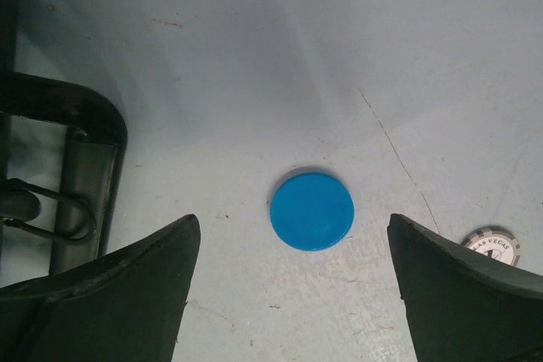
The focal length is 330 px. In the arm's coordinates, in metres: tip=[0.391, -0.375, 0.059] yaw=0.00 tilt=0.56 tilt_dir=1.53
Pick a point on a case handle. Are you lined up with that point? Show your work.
Case handle: at (50, 204)
Going straight down, the gripper lands at: (292, 189)
Gap right in the picture ≈ -0.131 m
Gap up in the picture ≈ -0.001 m
Picture right, in the arm's axes = (cos(yaw), sin(yaw)) = (cos(0.00), sin(0.00)) = (1.000, 0.000)
Picture up, in the arm's axes = (-sin(yaw), cos(yaw)) = (0.000, 1.000)
Move = gap right · picture right + gap up · picture up = -0.131 · (1.000, 0.000) + (-0.001) · (0.000, 1.000) = (-0.131, -0.001) m
New position = tip + move = (0.391, -0.375) + (-0.131, -0.001) = (0.260, -0.376) m
Distance to move = √((-0.131)² + (-0.001)²) = 0.131 m
Lined up (within 0.02 m)? 0.131 ≥ 0.02, so no
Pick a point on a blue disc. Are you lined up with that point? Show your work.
Blue disc: at (311, 210)
Going straight down, the gripper lands at: (292, 189)
Gap right in the picture ≈ 0.011 m
Gap up in the picture ≈ -0.013 m
Picture right, in the arm's axes = (cos(yaw), sin(yaw)) = (cos(0.00), sin(0.00)) = (1.000, 0.000)
Picture up, in the arm's axes = (-sin(yaw), cos(yaw)) = (0.000, 1.000)
Move = gap right · picture right + gap up · picture up = 0.011 · (1.000, 0.000) + (-0.013) · (0.000, 1.000) = (0.011, -0.013) m
New position = tip + move = (0.391, -0.375) + (0.011, -0.013) = (0.402, -0.388) m
Distance to move = √(0.011² + (-0.013)²) = 0.017 m
Lined up (within 0.02 m)? 0.017 < 0.02, so yes
